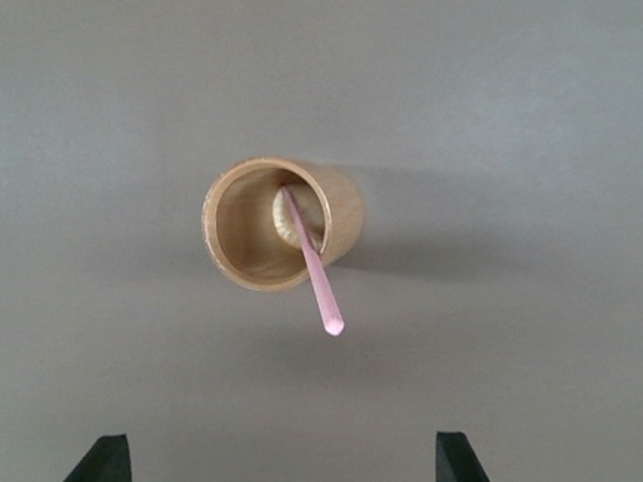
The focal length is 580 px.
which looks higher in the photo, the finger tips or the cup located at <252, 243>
The cup located at <252, 243> is higher in the photo.
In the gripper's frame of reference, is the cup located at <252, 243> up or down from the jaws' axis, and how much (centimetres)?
Shift 2.6 cm up.
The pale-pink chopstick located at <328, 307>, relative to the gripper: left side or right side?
My answer: right.
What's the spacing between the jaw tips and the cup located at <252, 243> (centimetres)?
It measures 27.2 cm.
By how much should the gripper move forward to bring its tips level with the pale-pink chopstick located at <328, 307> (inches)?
Approximately 4.5 in.
